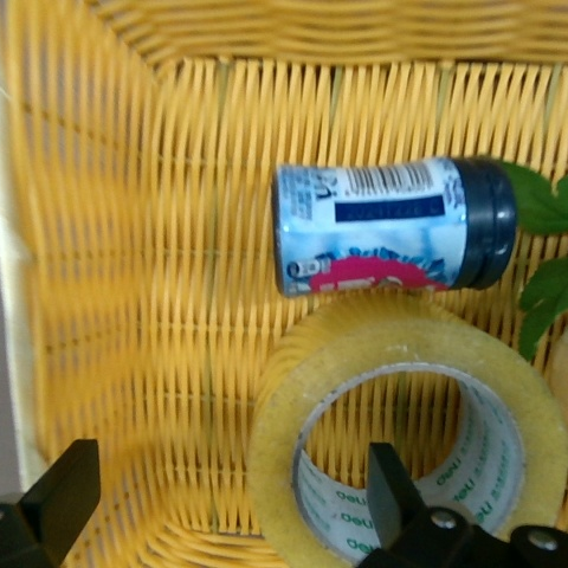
> the blue-labelled dark bottle, width
I'd estimate 1.6 in.
> Depth of the tape from the viewer?
About 6.0 in.
> real length of the blue-labelled dark bottle?
Roughly 3.1 in.
> What is the distance between the blue-labelled dark bottle at column 397, row 225 and the tape at column 408, row 335, measured point to point?
About 1.4 in, straight-line.
> Need depth of the blue-labelled dark bottle from the camera.
Depth: 5.8 in.
